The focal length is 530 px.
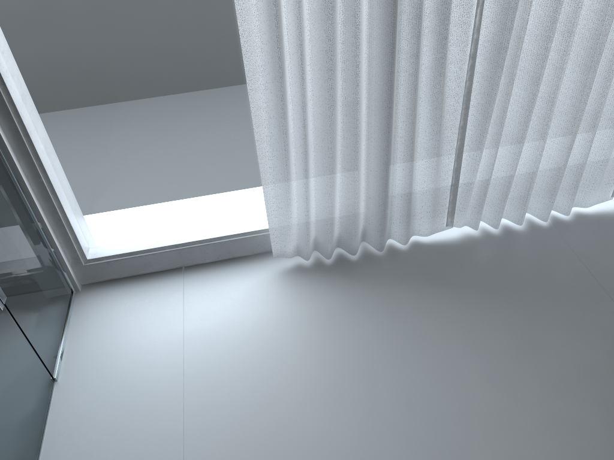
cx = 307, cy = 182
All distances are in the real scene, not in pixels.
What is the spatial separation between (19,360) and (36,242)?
0.35 m

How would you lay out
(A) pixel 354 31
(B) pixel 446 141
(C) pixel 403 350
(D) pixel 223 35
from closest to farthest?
(A) pixel 354 31 → (D) pixel 223 35 → (C) pixel 403 350 → (B) pixel 446 141

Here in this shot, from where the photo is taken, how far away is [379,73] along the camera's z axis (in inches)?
55.7

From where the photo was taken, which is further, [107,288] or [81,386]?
[107,288]

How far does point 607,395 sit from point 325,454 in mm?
746

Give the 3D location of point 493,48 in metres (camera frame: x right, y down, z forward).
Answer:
(0.50, -0.36, 1.42)

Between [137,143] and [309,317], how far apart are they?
0.73m

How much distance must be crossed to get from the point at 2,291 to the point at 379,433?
3.25 ft

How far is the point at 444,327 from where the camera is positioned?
1565 millimetres

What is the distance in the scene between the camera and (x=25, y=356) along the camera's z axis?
1.35 m

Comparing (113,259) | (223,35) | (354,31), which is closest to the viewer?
(354,31)

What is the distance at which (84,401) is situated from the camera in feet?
4.76

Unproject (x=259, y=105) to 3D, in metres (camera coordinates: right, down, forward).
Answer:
(-0.13, -0.21, 1.42)

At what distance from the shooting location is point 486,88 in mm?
1493

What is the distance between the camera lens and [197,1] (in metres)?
1.34

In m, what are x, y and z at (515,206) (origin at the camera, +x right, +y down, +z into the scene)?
(0.72, 0.08, 1.83)

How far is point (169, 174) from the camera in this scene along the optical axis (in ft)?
5.38

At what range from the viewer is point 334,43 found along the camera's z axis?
1309mm

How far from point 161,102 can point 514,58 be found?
3.23ft

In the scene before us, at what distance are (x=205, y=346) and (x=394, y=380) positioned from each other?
0.55 m

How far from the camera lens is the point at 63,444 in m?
1.36

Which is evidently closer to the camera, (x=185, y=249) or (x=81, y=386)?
(x=81, y=386)

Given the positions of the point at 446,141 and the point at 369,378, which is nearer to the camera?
the point at 369,378
